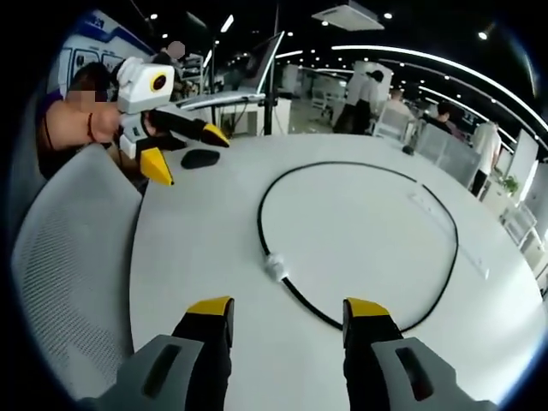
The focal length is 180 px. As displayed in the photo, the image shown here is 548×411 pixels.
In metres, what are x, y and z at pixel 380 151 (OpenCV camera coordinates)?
(0.401, -0.250, 0.628)

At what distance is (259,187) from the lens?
341mm

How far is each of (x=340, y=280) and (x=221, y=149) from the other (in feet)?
1.508

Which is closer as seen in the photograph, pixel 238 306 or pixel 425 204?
pixel 238 306

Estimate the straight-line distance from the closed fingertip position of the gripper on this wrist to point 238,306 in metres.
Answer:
0.076

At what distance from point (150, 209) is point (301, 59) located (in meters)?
6.049

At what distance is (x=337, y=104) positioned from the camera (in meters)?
3.874

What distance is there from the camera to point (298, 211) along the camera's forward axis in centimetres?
29.7

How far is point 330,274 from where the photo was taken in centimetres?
21.0

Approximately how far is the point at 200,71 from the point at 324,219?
4481 mm

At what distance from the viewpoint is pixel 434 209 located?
1.147ft

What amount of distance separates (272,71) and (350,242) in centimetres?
66.0

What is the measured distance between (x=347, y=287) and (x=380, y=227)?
0.143 metres

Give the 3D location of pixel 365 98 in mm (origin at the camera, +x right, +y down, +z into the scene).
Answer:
(1554, -2121, 2632)

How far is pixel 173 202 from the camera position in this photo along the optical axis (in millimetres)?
291

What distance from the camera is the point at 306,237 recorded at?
254mm

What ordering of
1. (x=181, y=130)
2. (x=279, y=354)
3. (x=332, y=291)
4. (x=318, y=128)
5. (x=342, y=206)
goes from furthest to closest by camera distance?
(x=318, y=128)
(x=342, y=206)
(x=181, y=130)
(x=332, y=291)
(x=279, y=354)

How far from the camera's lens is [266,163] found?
1.392 ft

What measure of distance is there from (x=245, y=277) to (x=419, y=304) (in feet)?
0.775

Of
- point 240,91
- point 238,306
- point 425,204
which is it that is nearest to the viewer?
point 238,306

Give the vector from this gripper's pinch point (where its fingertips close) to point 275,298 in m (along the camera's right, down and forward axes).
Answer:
(-0.011, 0.031, 0.057)

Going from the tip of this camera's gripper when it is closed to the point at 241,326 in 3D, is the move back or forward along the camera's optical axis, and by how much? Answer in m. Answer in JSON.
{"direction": "forward", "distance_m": 0.028}

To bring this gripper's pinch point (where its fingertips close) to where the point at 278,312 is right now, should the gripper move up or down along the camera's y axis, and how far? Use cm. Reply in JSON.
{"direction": "down", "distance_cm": 4.2}

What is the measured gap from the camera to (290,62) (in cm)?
418.0

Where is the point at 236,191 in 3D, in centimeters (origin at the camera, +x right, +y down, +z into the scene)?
(-8.3, -4.0, 32.8)

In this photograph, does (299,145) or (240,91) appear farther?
(240,91)

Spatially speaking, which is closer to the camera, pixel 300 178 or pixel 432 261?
pixel 432 261
